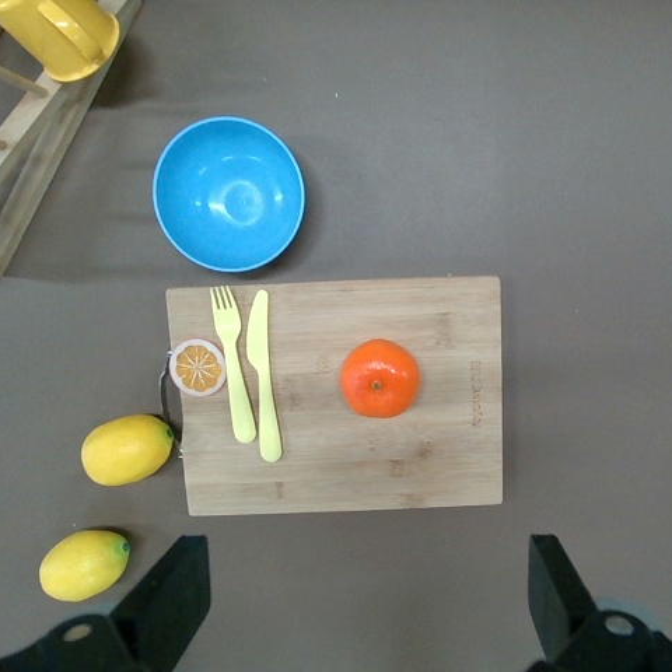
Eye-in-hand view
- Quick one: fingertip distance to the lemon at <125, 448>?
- roughly 43 centimeters
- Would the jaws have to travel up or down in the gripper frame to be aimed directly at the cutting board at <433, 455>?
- down
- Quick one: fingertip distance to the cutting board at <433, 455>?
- roughly 40 centimeters
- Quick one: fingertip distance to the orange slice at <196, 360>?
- roughly 42 centimeters
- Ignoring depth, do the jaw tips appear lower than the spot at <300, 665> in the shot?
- no
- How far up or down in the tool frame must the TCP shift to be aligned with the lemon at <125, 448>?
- 7 centimeters down
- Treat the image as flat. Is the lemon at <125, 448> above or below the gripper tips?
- above
